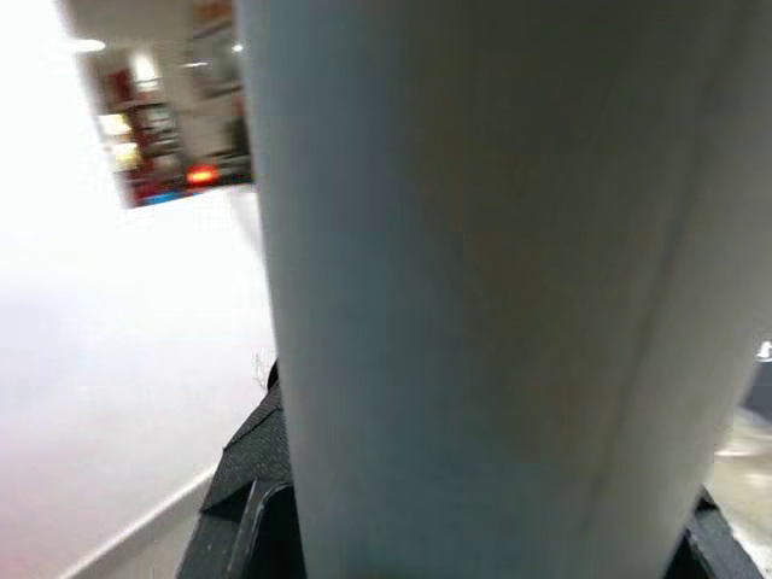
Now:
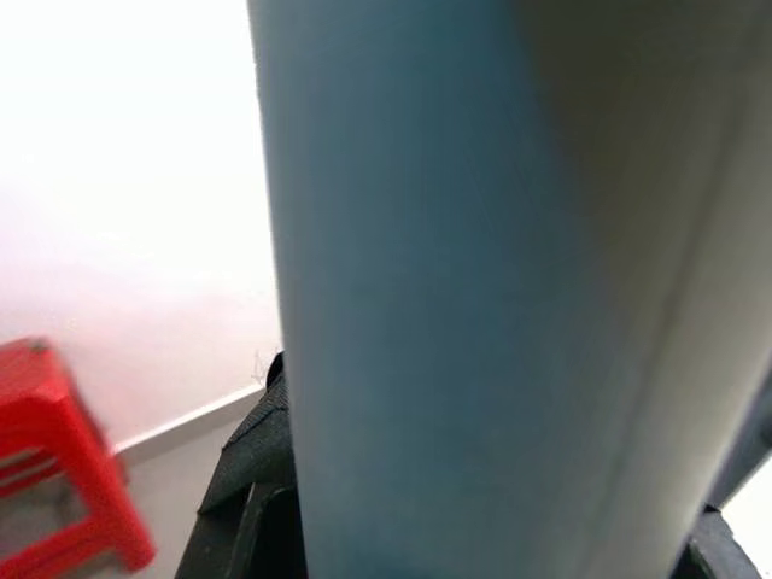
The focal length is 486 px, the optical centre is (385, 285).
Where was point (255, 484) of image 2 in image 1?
on the gripper
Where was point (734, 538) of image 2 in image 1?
on the gripper
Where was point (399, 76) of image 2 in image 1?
out of view
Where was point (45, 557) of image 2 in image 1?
out of view
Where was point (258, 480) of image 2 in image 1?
on the gripper
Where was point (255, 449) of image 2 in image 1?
on the gripper
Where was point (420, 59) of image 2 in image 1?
out of view
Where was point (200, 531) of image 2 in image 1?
on the gripper
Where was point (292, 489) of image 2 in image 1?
on the gripper
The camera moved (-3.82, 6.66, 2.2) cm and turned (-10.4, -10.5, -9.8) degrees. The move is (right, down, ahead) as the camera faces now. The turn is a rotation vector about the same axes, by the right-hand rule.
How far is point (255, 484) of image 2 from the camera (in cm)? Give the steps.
In image 1: it moves with the camera, so can't triangulate
Depth ≈ 6.5 cm
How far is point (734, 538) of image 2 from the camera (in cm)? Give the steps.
In image 1: it moves with the camera, so can't triangulate
Depth ≈ 6.5 cm
